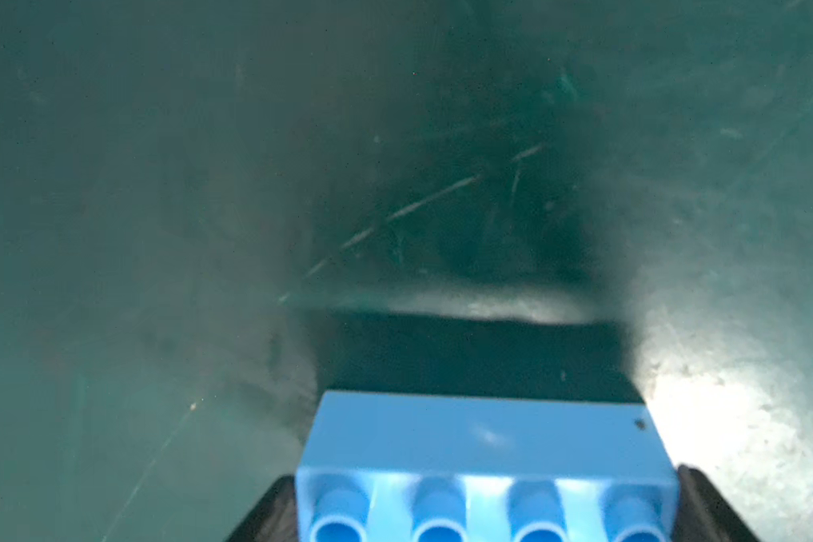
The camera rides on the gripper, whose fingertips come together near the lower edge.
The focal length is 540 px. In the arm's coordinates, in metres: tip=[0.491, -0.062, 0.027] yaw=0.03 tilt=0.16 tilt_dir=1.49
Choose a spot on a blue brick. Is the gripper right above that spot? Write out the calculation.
Blue brick: pixel (476, 508)
Where the gripper would land: (484, 516)
Gap right in the image ≈ -0.002 m
Gap up in the image ≈ 0.009 m
Image right, in the arm's axes = (cos(yaw), sin(yaw)) = (cos(0.03), sin(0.03)) = (1.000, 0.030)
Image up, in the arm's axes = (-sin(yaw), cos(yaw)) = (-0.030, 1.000)
Move = gap right × image right + gap up × image up = -0.002 × (1.000, 0.030) + 0.009 × (-0.030, 1.000) = (-0.002, 0.009) m
Goal = tip + move = (0.491, -0.062) + (-0.002, 0.009) = (0.489, -0.053) m
Distance to move = √((-0.002)² + 0.009²) = 0.009 m
Lined up (within 0.02 m)? 0.009 < 0.02, so yes
